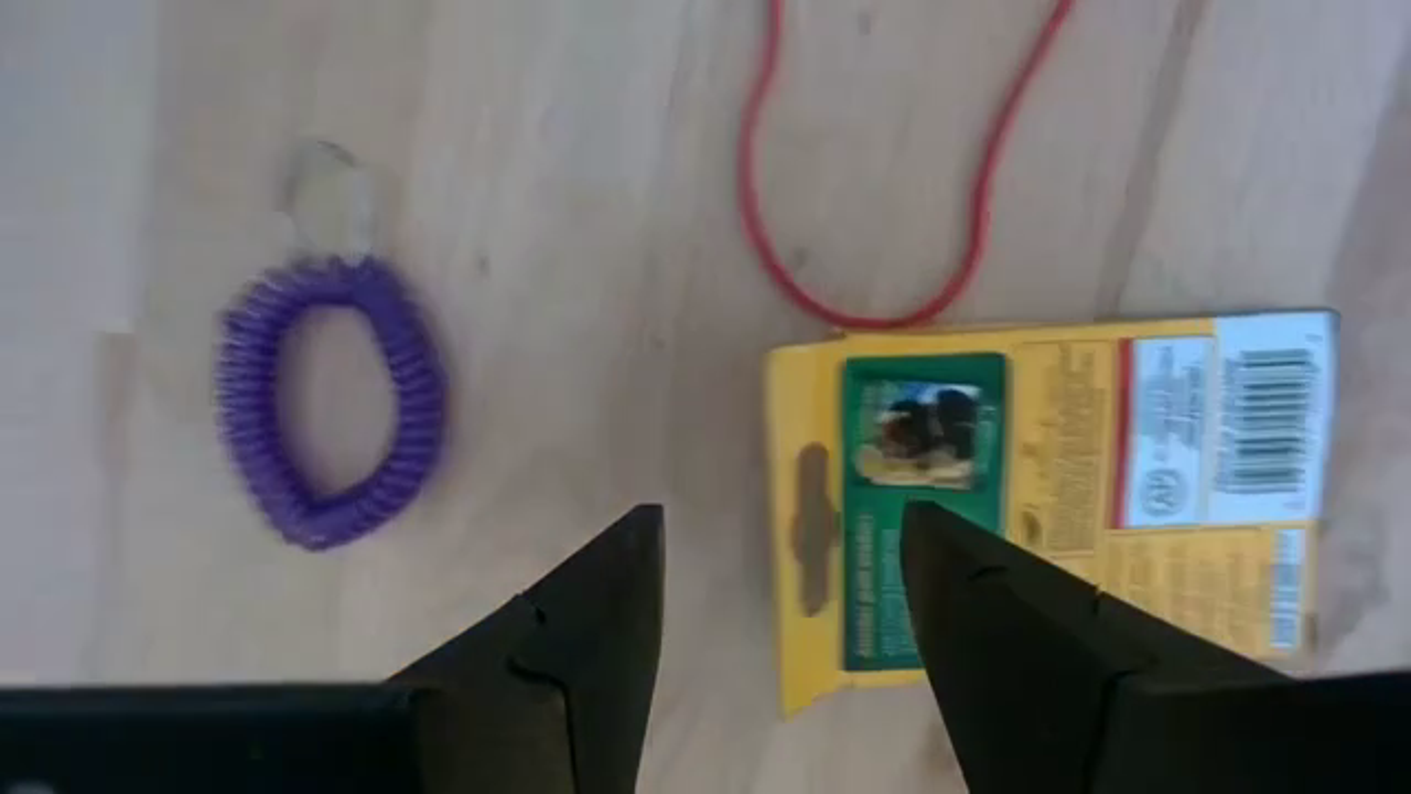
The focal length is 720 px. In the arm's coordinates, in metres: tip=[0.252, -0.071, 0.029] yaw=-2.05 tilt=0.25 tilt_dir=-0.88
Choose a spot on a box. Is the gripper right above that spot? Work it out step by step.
Box: pixel (1118, 440)
Where the gripper would land: (740, 471)
Gap right in the image ~ 0.076 m
Gap up in the image ~ 0.008 m
Image right, in the arm's axes = (cos(yaw), sin(yaw)) = (cos(-2.05), sin(-2.05)) = (-0.461, -0.887)
Image up, in the arm's axes = (-sin(yaw), cos(yaw)) = (0.887, -0.461)
Move = gap right * image right + gap up * image up = 0.076 * (-0.461, -0.887) + 0.008 * (0.887, -0.461) = (-0.028, -0.071) m
Target = tip + move = (0.252, -0.071) + (-0.028, -0.071) = (0.224, -0.142) m
Length of the move = sqrt((-0.028)**2 + (-0.071)**2) = 0.076 m
Lined up (within 0.02 m)? 0.076 >= 0.02, so no
